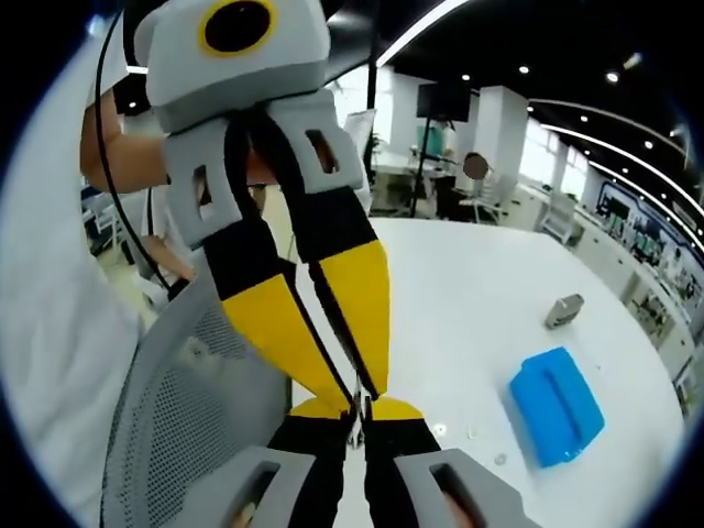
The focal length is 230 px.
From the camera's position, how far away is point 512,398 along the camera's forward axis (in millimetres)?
245

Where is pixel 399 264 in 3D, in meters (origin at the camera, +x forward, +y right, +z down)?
(0.509, 0.099, -0.037)

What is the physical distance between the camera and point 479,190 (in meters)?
1.969

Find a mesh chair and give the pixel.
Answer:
(186, 406)

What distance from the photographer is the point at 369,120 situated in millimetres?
610

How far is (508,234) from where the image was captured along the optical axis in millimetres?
747

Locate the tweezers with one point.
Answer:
(355, 427)

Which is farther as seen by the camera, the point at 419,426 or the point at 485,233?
the point at 485,233

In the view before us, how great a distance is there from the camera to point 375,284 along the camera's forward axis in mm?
78

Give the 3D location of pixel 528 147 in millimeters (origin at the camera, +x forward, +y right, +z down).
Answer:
(3371, 3789, -2918)

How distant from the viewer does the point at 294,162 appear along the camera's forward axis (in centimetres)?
7.2

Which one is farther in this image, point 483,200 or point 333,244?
point 483,200

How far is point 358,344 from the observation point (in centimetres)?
7.8

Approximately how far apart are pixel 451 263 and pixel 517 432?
0.410m

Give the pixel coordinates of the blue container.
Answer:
[557,406]

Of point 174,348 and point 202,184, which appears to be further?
point 174,348

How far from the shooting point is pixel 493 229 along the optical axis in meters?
0.772

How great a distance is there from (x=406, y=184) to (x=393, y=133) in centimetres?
233.7

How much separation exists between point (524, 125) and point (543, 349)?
4610mm

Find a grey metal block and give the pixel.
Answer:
(563, 311)

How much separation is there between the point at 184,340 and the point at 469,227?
0.854 meters
